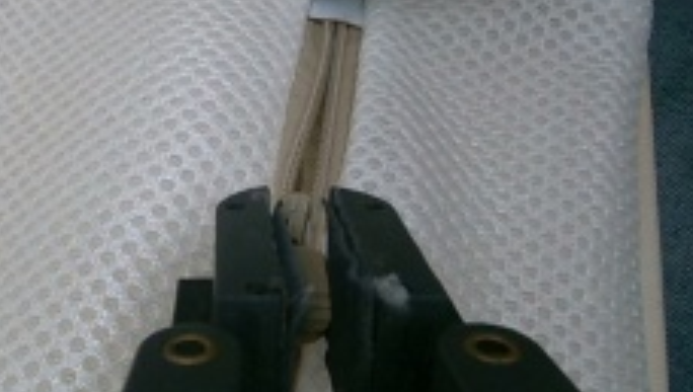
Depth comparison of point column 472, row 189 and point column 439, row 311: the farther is point column 472, row 189.
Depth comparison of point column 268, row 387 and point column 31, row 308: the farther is point column 31, row 308.
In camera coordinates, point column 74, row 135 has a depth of 5.3 in.
